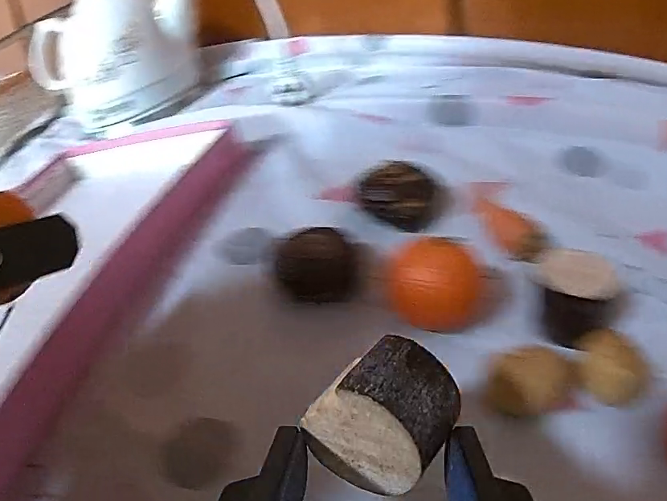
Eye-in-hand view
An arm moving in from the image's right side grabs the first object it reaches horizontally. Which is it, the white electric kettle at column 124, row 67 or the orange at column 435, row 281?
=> The orange
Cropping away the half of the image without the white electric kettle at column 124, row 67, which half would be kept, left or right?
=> Left
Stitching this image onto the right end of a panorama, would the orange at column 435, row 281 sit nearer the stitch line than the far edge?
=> No
